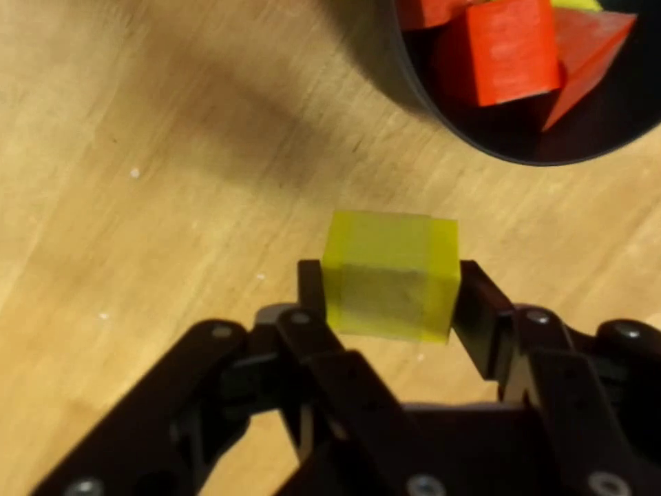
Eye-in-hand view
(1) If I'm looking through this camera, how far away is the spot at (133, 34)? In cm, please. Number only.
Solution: 22.3
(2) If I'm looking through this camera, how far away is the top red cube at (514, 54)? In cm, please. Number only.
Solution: 21.6
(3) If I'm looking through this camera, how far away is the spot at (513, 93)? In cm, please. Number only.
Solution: 22.0
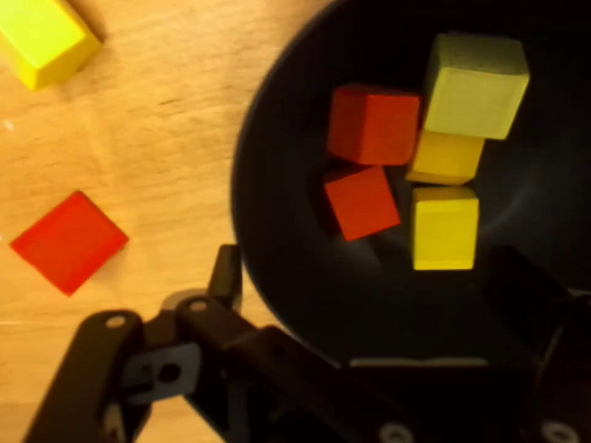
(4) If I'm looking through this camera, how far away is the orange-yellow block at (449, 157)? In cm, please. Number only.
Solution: 19.6
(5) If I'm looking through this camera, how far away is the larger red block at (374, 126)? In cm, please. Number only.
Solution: 18.0
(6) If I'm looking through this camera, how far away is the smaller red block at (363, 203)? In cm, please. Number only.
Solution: 20.6
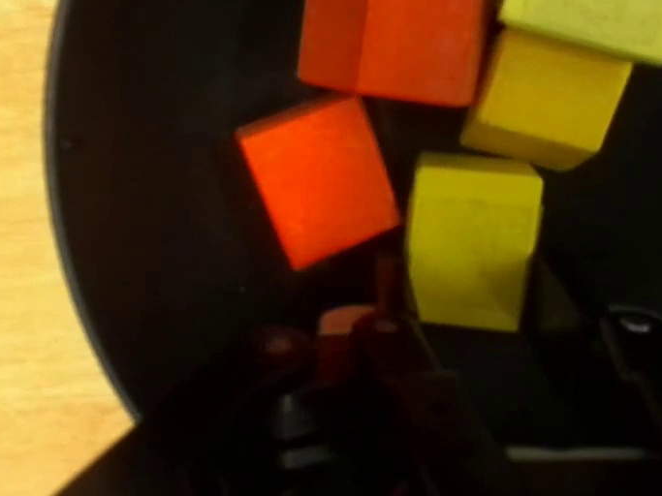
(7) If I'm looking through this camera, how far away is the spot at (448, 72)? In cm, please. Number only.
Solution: 13.5
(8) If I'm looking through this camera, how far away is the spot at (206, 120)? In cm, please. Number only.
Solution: 15.8
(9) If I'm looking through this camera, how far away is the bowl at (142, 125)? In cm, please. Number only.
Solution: 14.5
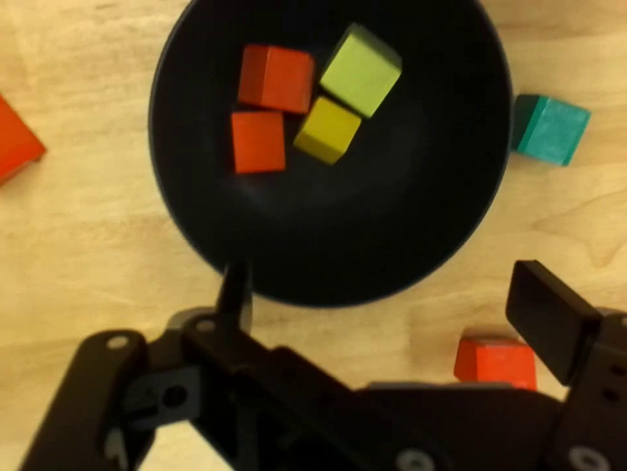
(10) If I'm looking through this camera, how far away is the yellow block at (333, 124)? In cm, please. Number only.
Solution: 26.0
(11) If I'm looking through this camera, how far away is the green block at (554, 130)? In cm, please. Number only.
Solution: 27.6
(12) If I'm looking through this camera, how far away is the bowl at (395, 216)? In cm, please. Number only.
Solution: 28.5
